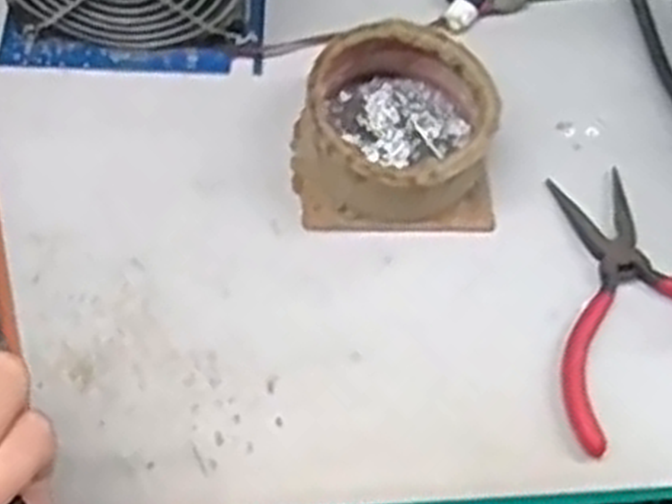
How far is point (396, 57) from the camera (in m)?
0.436
